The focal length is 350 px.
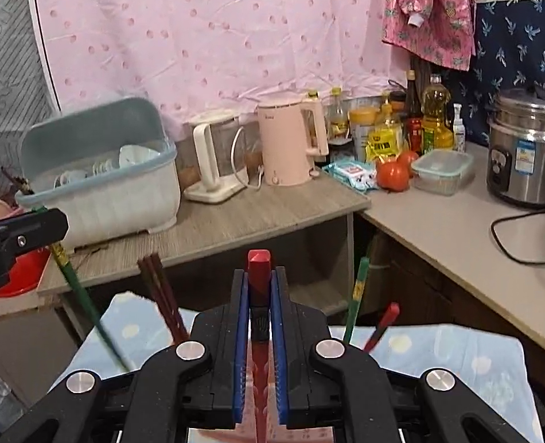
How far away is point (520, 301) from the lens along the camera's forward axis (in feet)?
1.589

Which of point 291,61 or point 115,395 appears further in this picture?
point 291,61

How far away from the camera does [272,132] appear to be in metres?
0.944

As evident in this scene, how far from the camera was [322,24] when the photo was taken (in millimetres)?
1032

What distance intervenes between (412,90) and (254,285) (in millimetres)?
1156

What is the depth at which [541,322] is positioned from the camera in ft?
1.409

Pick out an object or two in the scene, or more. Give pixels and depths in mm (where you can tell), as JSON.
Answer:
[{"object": "red chopstick", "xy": [260, 416]}, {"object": "caddy", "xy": [299, 435], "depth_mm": 362}]

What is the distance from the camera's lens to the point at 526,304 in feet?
1.548

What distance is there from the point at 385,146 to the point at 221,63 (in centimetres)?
55.0

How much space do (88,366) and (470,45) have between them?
1351mm

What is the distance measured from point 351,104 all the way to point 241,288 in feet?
3.861

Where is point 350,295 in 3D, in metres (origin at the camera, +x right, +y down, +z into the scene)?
(0.232, 0.224, 1.035)

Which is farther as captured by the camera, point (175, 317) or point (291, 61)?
point (291, 61)

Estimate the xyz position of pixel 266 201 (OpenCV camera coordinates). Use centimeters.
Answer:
(-1.6, -5.1, 92.9)

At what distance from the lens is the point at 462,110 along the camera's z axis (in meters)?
1.189

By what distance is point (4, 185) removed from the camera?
865 millimetres

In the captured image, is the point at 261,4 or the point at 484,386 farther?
the point at 261,4

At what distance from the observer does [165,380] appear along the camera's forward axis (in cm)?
6.6
